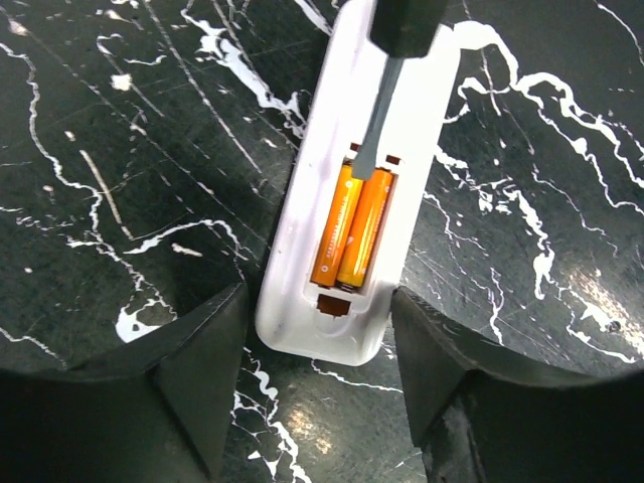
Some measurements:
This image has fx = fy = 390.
In the real scene, the spot at pixel x=308, y=315 and the spot at pixel x=210, y=53 are separated by 10 centimetres, point to point.
The z-distance from the camera to the spot at pixel x=48, y=238 is 14 centimetres.
Looking through the camera, the spot at pixel x=39, y=381 is about 4 centimetres away.
The camera's distance to the spot at pixel x=210, y=53 comes out to 15 centimetres.
Measured from the camera, the spot at pixel x=582, y=56 is 17 centimetres away.
The segment joining the spot at pixel x=39, y=381 and the spot at pixel x=450, y=309 has a length of 15 centimetres.
From the viewpoint of this photo, the spot at pixel x=344, y=351 is 14 centimetres away.
